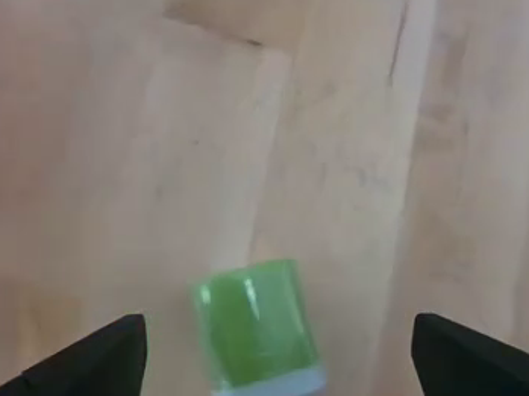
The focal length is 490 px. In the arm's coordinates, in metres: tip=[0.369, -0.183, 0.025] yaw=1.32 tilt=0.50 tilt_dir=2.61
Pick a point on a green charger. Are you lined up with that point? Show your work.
Green charger: pixel (259, 337)
Where the gripper would land: (277, 330)
Error right in the image ≈ -0.004 m
Error up in the image ≈ -0.002 m
Image right, in the arm's axes = (cos(yaw), sin(yaw)) = (cos(1.32), sin(1.32)) = (0.248, 0.969)
Image up, in the arm's axes = (-sin(yaw), cos(yaw)) = (-0.969, 0.248)
Move = error right * image right + error up * image up = -0.004 * (0.248, 0.969) + (-0.002) * (-0.969, 0.248) = (0.001, -0.004) m
New position = tip + move = (0.369, -0.183) + (0.001, -0.004) = (0.370, -0.187) m
Length of the move = sqrt(0.001^2 + (-0.004)^2) = 0.004 m
Lined up (within 0.02 m)? 0.004 < 0.02, so yes
